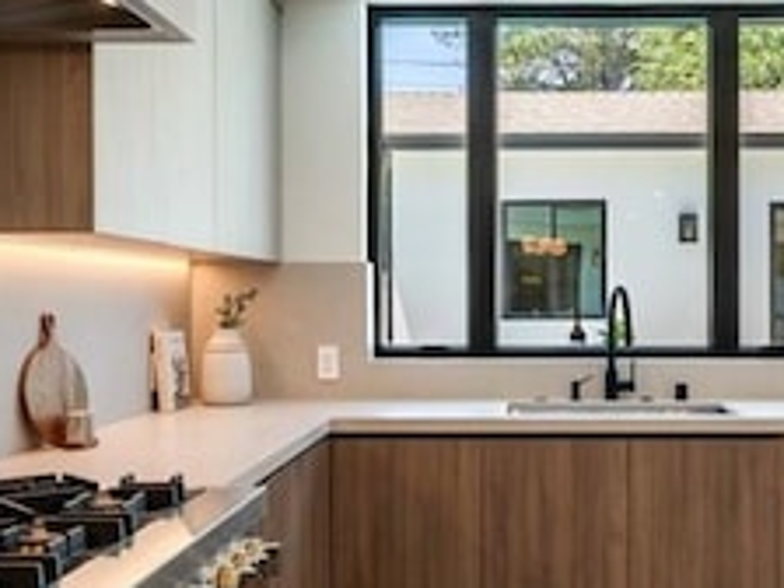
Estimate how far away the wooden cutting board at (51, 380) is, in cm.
265.4
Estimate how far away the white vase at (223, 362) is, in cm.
379.9
